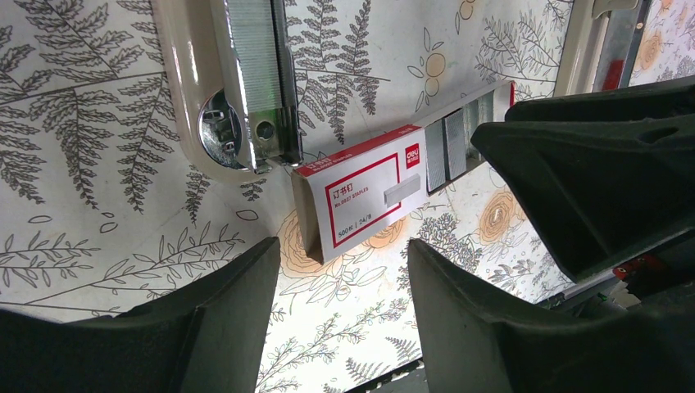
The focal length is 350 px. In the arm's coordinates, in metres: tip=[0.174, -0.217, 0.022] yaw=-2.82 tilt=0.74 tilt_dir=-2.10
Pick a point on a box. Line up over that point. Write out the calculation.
Box: at (358, 188)
Spot straight below the gripper: (344, 244)
Error right in the image ≈ 0.006 m
Error up in the image ≈ 0.025 m
Image right, in the arm's axes = (cos(yaw), sin(yaw)) = (cos(-2.82), sin(-2.82)) = (-0.949, -0.316)
Image up, in the arm's axes = (-sin(yaw), cos(yaw)) = (0.316, -0.949)
Move = error right · image right + error up · image up = 0.006 · (-0.949, -0.316) + 0.025 · (0.316, -0.949) = (0.002, -0.026) m
Target = tip + move = (0.174, -0.217) + (0.002, -0.026) = (0.176, -0.243) m
Length of the move = √(0.002² + (-0.026)²) = 0.026 m
Lined up before the move (within 0.02 m)? 0.026 ≥ 0.02, so no
